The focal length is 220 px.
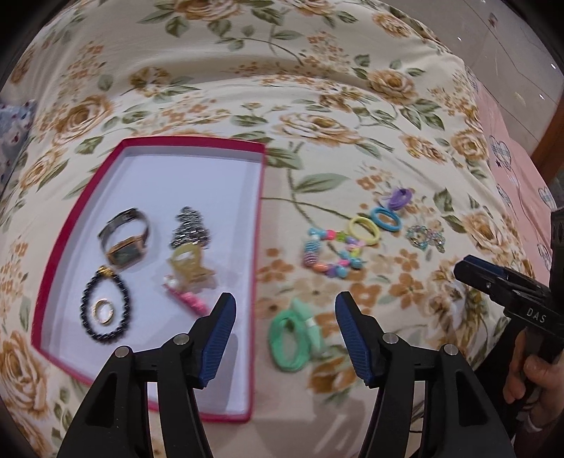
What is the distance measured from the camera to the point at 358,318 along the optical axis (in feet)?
0.292

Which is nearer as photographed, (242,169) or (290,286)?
(290,286)

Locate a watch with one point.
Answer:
(125,238)

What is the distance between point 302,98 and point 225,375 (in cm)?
50.4

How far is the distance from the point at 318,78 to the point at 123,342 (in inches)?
26.37

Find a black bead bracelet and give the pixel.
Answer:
(106,310)

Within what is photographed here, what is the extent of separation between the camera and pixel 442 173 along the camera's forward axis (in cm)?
35.4

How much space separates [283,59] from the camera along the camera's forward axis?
405mm

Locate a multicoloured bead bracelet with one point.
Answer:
(331, 252)

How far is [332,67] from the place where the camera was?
1.459 ft

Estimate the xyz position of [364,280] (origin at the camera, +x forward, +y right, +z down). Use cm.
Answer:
(19.5, 7.5, 3.8)

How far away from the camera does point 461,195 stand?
0.330 meters

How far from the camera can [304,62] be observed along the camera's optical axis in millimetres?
422

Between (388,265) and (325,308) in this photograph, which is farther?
(388,265)

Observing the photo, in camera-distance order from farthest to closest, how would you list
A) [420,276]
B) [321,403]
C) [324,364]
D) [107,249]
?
[420,276] > [107,249] > [324,364] > [321,403]

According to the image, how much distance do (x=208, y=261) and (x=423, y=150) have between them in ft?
1.664

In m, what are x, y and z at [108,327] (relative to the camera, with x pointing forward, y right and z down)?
(0.130, -0.152, 0.074)

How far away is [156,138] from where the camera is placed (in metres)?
0.235

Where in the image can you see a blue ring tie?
(386,218)

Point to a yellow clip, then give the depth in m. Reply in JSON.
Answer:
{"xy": [190, 266], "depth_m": 0.155}

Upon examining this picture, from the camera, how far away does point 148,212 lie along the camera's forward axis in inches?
7.92

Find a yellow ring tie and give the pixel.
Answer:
[364,231]

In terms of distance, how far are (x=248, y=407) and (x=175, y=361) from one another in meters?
0.084
